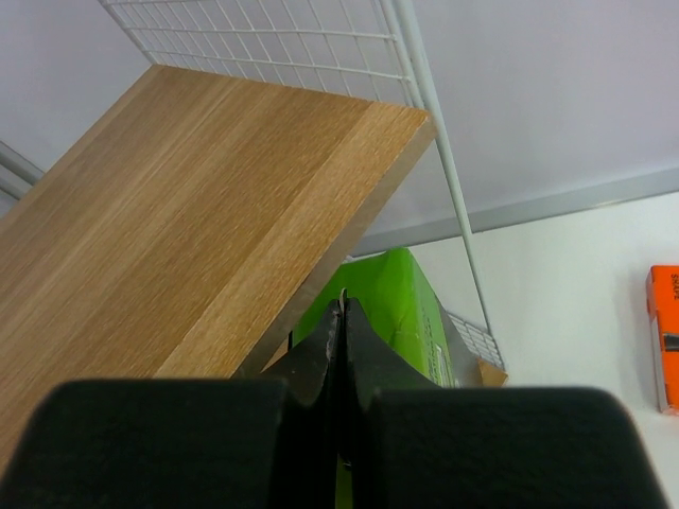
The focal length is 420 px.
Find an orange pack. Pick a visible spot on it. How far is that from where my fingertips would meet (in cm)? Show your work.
Where the fingertips would meet: pixel (340, 308), depth ≈ 14.9 cm
Orange pack: pixel (663, 278), depth ≈ 28.4 cm
Forward = object depth - fingertip depth = 28.4 - 14.9 = 13.5 cm
Right of the fingertips ≈ 22.2 cm
Down from the fingertips ≈ -0.3 cm
Straight-line distance = √(forward² + right² + down²) = √(13.5² + 22.2² + (-0.3)²) = 26.0 cm
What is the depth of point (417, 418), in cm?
3.2
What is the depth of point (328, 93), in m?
0.148
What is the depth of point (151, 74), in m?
0.230
